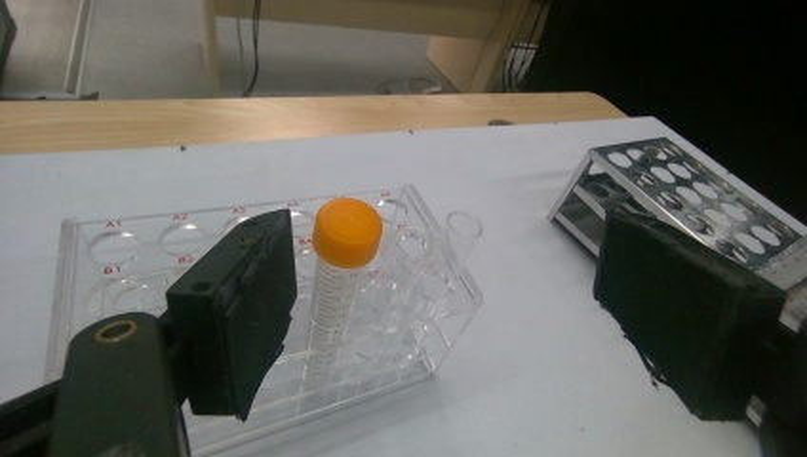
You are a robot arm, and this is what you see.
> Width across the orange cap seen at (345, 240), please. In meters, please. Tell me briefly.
About 0.02 m.
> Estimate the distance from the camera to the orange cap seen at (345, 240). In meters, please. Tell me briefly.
Roughly 0.12 m from the viewpoint.
